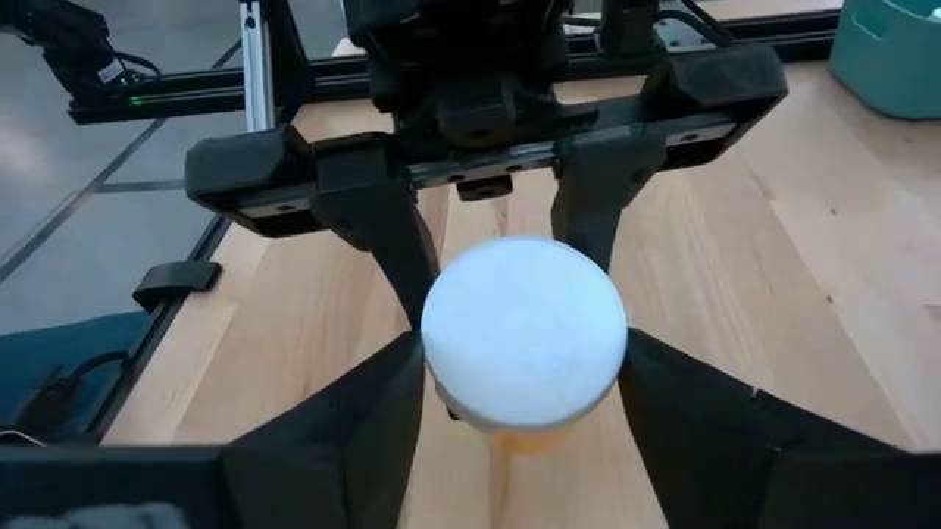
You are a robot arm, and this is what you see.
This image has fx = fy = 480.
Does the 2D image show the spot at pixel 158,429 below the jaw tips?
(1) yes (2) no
1
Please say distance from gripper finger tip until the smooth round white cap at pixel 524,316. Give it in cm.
1 cm
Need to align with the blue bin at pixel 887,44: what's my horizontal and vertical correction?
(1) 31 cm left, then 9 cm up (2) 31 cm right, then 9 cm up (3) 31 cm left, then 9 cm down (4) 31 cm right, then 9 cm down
2
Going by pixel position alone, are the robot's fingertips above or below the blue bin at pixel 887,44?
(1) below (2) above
1
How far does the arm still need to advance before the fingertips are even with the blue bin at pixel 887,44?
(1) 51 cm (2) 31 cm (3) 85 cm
2
